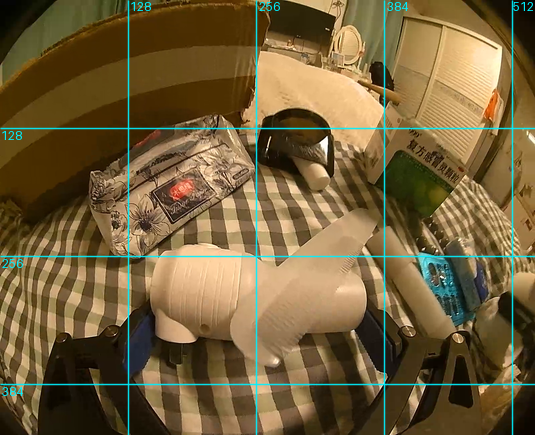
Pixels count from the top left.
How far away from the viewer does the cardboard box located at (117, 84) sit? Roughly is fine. 84 millimeters
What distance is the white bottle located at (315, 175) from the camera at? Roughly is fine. 158 millimeters
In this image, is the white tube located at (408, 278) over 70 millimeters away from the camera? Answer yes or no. Yes
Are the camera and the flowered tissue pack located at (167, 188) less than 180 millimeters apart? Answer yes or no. Yes
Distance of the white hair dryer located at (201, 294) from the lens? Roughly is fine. 73 millimeters
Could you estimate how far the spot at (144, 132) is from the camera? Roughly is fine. 132 millimeters
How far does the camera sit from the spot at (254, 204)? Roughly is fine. 142 millimeters
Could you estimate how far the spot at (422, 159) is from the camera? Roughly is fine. 136 millimeters
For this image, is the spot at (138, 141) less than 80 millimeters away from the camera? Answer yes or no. No
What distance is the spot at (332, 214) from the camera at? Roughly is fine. 149 millimeters
